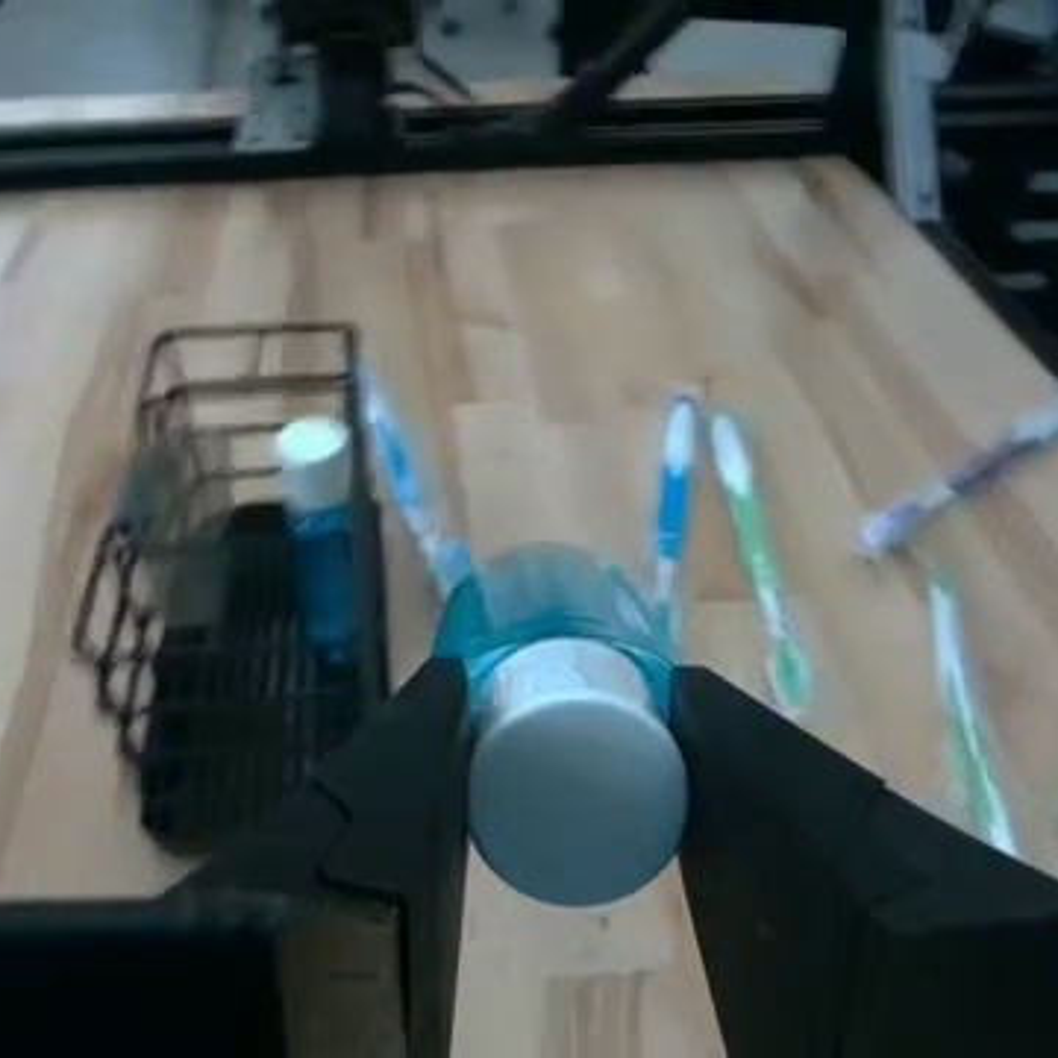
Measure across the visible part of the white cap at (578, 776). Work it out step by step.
Real span ≈ 2.6 cm
Edges: (578, 639), (578, 903)
Span in the image = 903 - 639 = 264 px
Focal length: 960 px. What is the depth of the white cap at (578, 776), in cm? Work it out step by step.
Depth = focal length · real span / span in the image = 960 · 2.6 / 264 = 9.5 cm
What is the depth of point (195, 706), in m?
0.367
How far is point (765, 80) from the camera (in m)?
0.811
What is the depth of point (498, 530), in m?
0.477
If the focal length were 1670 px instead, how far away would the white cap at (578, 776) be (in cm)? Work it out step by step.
Depth = focal length · real span / span in the image = 1670 · 2.6 / 264 = 16.4 cm
